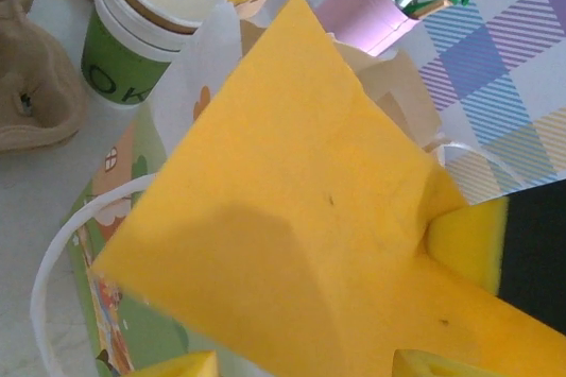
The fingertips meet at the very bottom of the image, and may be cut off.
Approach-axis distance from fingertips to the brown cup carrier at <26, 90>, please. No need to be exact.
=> 27 cm
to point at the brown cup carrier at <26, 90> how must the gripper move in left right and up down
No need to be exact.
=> 22 cm to the left, 2 cm up
